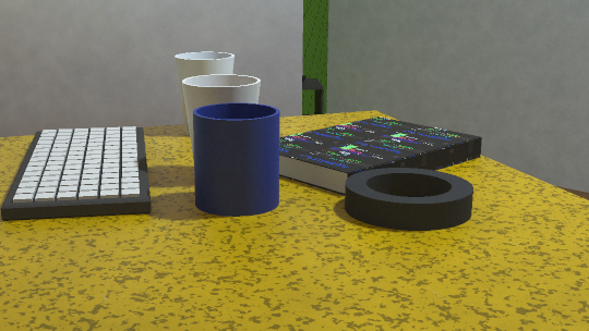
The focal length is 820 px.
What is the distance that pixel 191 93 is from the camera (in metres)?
0.80

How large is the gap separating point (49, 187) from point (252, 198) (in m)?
0.19

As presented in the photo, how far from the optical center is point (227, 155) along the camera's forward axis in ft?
2.33

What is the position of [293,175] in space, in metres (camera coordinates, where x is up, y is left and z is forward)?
(-0.011, 0.001, 0.840)

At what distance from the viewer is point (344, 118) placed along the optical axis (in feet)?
3.73

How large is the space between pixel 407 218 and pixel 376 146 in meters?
0.20

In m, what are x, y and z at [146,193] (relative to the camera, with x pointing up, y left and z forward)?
(-0.025, 0.135, 0.743)

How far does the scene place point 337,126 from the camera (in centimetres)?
97.4

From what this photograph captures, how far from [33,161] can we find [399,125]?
423 mm

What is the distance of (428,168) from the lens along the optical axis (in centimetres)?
86.9

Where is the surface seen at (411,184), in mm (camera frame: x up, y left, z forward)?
(-18, -111, 782)

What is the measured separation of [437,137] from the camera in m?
0.92

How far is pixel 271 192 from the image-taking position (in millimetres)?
738

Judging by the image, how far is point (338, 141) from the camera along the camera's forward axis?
90.5cm

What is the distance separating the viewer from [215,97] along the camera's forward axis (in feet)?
2.60
